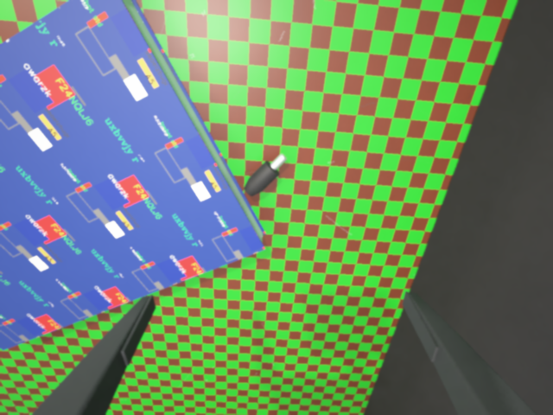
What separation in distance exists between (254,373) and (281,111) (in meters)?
0.253

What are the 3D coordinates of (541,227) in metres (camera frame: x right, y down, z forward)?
(0.281, 0.022, 0.316)

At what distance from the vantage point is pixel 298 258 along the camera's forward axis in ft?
0.759

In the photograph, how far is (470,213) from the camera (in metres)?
0.425

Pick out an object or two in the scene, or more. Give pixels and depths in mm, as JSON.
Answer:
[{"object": "book", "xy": [104, 172], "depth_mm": 176}, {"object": "plug", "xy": [263, 175], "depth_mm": 187}]

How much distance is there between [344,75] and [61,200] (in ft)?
0.612

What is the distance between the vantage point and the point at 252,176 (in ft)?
0.626

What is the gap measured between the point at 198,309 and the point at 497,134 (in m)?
0.417

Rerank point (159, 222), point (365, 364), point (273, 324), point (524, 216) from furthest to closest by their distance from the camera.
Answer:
point (524, 216)
point (365, 364)
point (273, 324)
point (159, 222)

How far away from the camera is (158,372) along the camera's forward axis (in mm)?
293

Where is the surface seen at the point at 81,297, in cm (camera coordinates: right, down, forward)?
(-14.4, 6.7, 22.1)

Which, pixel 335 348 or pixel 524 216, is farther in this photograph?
pixel 524 216

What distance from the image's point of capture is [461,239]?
0.440 metres

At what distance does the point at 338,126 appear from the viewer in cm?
18.5

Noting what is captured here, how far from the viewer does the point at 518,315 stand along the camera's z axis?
1.105 ft

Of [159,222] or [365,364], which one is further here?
[365,364]

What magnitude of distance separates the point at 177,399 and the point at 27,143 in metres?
0.281

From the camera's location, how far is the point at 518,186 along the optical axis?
0.347 m
